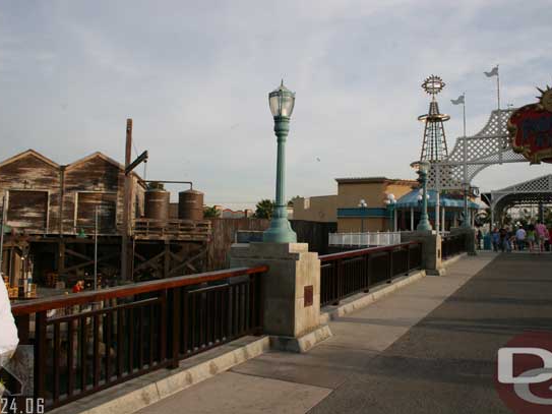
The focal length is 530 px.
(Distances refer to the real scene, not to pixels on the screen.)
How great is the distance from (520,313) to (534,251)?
2103cm

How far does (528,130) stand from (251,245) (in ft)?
67.2

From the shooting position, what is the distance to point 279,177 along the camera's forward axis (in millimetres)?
6988

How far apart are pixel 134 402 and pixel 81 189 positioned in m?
30.1

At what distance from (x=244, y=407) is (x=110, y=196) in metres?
29.7

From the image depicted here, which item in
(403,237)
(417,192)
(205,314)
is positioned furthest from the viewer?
(417,192)

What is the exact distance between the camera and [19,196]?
3248cm

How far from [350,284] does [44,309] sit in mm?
7207

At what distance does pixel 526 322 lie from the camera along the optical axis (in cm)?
839

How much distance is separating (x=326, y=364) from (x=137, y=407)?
237 centimetres

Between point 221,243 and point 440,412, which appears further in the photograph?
point 221,243

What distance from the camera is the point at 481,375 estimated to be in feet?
18.2

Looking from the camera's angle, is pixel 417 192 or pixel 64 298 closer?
pixel 64 298

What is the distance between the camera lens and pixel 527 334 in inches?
296

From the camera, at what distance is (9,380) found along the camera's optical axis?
3.93 meters

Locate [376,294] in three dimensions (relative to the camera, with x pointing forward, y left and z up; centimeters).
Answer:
(1102, -211, -184)

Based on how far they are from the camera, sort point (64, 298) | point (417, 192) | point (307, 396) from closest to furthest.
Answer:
point (64, 298) < point (307, 396) < point (417, 192)

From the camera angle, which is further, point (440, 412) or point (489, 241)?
point (489, 241)

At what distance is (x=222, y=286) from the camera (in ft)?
19.8

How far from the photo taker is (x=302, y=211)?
59.9m

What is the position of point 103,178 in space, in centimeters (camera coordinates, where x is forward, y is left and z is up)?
(3250, 1065, 175)

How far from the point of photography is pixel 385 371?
5728 millimetres

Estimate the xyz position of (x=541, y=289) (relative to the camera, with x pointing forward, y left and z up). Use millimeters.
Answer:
(12453, -6312, -1959)
